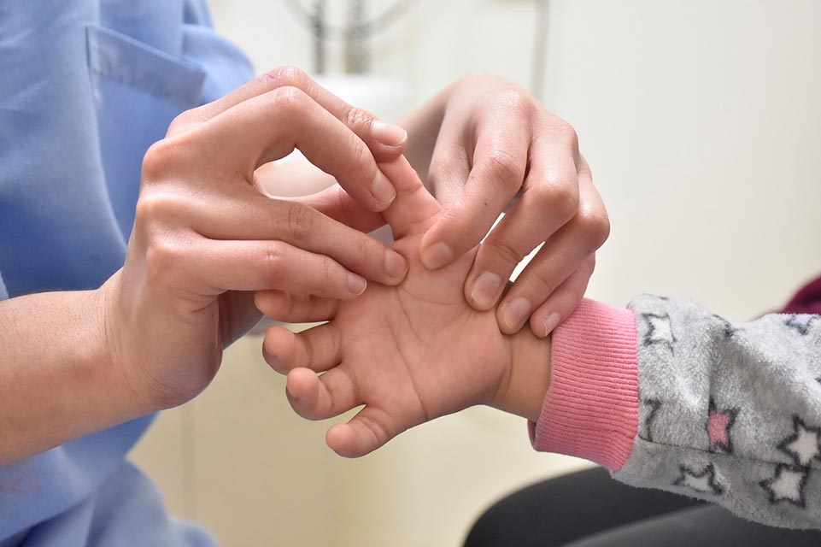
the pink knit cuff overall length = 0.060 meters.
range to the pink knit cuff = 0.396 meters.
